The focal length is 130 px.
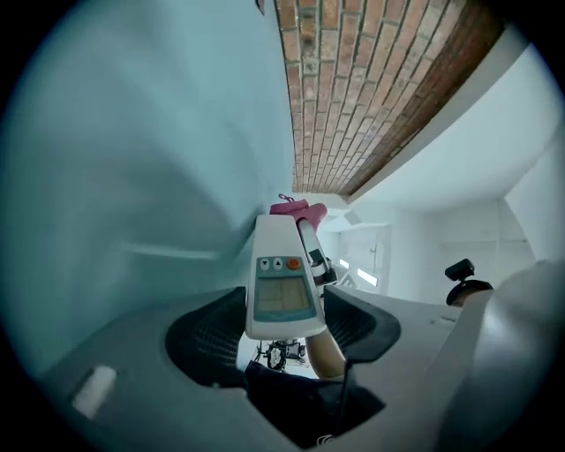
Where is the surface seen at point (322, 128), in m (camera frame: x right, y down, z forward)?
(0.190, -0.490, 0.599)

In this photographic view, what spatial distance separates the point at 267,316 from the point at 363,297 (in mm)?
61

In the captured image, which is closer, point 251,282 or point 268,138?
point 251,282

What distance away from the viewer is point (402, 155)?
0.58 m

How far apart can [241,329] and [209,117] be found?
0.17 m

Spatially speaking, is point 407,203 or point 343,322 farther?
point 407,203

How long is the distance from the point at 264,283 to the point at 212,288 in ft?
0.18

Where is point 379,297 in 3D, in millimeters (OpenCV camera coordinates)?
(54, 43, 62)

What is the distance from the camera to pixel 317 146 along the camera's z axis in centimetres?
75.8

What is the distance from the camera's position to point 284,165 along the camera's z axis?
0.48 meters

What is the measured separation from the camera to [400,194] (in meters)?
1.02

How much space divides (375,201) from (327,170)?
763 mm

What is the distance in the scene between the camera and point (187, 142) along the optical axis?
2.69 inches

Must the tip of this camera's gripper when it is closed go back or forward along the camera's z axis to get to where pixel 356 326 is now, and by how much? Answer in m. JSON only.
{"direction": "back", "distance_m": 0.054}

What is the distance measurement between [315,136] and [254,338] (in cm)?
84.1

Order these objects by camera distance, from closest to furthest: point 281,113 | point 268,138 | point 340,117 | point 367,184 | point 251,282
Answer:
point 251,282 → point 268,138 → point 281,113 → point 340,117 → point 367,184

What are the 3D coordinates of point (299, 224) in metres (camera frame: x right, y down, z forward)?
(0.023, 0.004, 0.219)

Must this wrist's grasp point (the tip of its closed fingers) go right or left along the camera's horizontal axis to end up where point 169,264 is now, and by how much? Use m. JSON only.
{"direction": "left", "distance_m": 0.078}

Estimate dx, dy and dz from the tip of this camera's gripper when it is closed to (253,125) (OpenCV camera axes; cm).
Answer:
(-5.5, -19.5, 5.8)

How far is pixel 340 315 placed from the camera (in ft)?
0.23

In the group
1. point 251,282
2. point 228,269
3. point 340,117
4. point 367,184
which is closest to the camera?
point 251,282

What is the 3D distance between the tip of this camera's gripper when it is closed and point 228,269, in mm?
75

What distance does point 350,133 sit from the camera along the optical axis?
607mm

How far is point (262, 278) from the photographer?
0.10m

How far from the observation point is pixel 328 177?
1.16 m

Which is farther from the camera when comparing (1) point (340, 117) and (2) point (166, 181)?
(1) point (340, 117)

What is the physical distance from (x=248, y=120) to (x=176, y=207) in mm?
153
